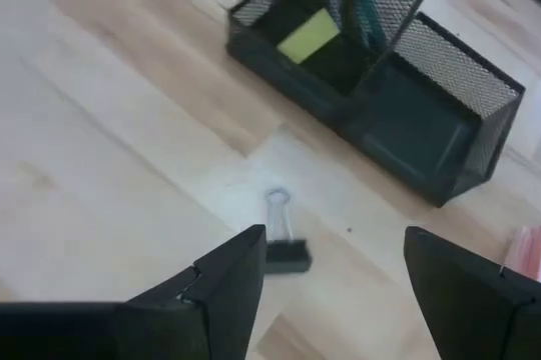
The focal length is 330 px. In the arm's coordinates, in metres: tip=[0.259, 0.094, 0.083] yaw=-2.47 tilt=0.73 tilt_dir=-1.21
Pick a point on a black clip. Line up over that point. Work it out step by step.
Black clip: pixel (286, 253)
Where the gripper would land: (281, 261)
Offset right in the picture ≈ 0.002 m
Offset up in the picture ≈ 0.005 m
Picture right, in the arm's axes = (cos(yaw), sin(yaw)) = (cos(-2.47), sin(-2.47)) = (-0.783, -0.622)
Picture up, in the arm's axes = (-sin(yaw), cos(yaw)) = (0.622, -0.783)
Move = offset right * picture right + offset up * picture up = 0.002 * (-0.783, -0.622) + 0.005 * (0.622, -0.783) = (0.002, -0.005) m
Target = tip + move = (0.259, 0.094) + (0.002, -0.005) = (0.261, 0.089) m
Length of the move = sqrt(0.002^2 + (-0.005)^2) = 0.005 m
Lined up before moving (within 0.02 m)? 0.005 < 0.02, so yes
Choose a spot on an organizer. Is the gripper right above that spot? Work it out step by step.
Organizer: pixel (385, 85)
Where the gripper would land: (281, 261)
Offset right in the picture ≈ 0.088 m
Offset up in the picture ≈ 0.151 m
Picture right, in the arm's axes = (cos(yaw), sin(yaw)) = (cos(-2.47), sin(-2.47)) = (-0.783, -0.622)
Picture up, in the arm's axes = (-sin(yaw), cos(yaw)) = (0.622, -0.783)
Move = offset right * picture right + offset up * picture up = 0.088 * (-0.783, -0.622) + 0.151 * (0.622, -0.783) = (0.025, -0.173) m
Target = tip + move = (0.259, 0.094) + (0.025, -0.173) = (0.284, -0.079) m
Length of the move = sqrt(0.025^2 + (-0.173)^2) = 0.175 m
Lined up (within 0.02 m)? 0.175 >= 0.02, so no
